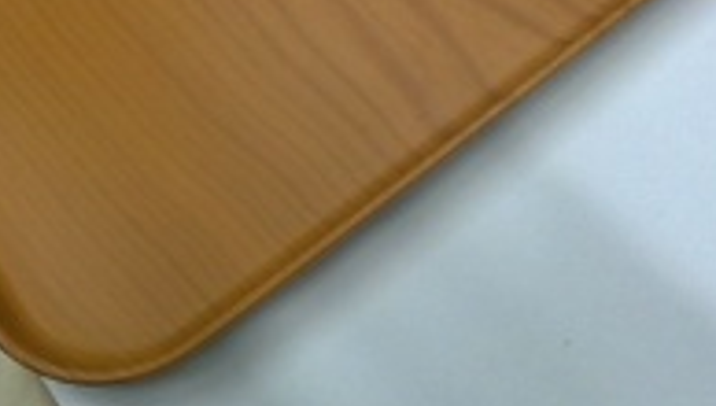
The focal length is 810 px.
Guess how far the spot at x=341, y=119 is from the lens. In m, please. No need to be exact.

~0.21 meters

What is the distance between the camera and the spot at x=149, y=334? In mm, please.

~183 millimeters

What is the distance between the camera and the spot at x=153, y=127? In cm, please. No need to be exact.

~20 centimeters

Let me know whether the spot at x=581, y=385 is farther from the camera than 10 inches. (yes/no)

no

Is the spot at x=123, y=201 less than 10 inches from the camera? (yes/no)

yes

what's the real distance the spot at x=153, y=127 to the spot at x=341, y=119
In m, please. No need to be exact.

~0.05 meters

